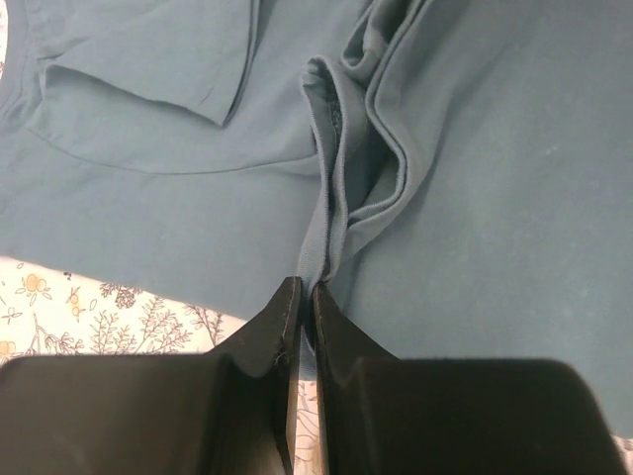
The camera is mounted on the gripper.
far object the surface at column 25, row 337 vs the surface at column 598, row 81 - The surface at column 25, row 337
far object the surface at column 89, row 237 vs the surface at column 281, row 260 - The surface at column 89, row 237
far object the surface at column 426, row 348 vs the surface at column 163, row 197 - The surface at column 163, row 197
lens-to-surface at column 343, row 289 distance - 198 mm
the surface at column 163, row 197 to the surface at column 426, row 348 dist - 192 mm
d(the surface at column 598, row 81, the surface at column 343, row 289) - 157 mm
